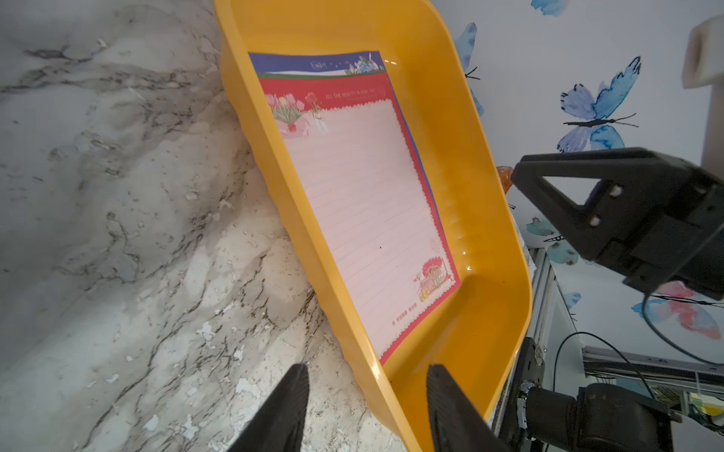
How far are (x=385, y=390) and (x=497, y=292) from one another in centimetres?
23.2

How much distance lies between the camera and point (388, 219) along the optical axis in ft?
0.86

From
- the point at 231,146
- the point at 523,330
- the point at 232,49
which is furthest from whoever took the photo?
the point at 523,330

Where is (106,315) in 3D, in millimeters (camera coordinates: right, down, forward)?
(-137, 42, 134)

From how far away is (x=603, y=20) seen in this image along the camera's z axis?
0.34m

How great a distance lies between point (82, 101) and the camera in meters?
0.14

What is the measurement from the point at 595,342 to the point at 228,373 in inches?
30.80

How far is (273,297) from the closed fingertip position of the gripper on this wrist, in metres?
0.12

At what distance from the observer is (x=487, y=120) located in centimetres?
48.8

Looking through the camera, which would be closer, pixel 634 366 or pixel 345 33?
pixel 345 33

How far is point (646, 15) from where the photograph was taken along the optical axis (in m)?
0.32

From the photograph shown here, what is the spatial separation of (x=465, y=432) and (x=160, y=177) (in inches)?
7.62

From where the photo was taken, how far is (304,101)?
21.8 centimetres

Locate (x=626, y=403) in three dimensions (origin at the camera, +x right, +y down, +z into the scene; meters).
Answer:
(0.304, 0.189, 0.294)

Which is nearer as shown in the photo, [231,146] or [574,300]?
[231,146]

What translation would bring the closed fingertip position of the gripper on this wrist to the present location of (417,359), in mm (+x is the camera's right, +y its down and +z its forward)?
(55, 75, 168)

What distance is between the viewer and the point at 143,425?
0.14 metres

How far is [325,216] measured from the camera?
0.22m

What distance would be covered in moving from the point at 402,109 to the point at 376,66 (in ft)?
0.17

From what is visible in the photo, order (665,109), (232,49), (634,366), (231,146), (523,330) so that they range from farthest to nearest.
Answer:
(634,366), (665,109), (523,330), (231,146), (232,49)

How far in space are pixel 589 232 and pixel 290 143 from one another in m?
0.22

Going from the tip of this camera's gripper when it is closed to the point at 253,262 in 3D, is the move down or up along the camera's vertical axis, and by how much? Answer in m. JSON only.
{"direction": "up", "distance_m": 0.029}

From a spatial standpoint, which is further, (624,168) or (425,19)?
(425,19)

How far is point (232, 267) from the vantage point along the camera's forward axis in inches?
6.85

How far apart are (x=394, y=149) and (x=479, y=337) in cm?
21.9

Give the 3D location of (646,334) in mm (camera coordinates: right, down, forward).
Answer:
(581, 201, 522)

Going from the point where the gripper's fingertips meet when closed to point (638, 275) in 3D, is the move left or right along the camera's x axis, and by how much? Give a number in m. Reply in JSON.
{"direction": "right", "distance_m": 0.161}
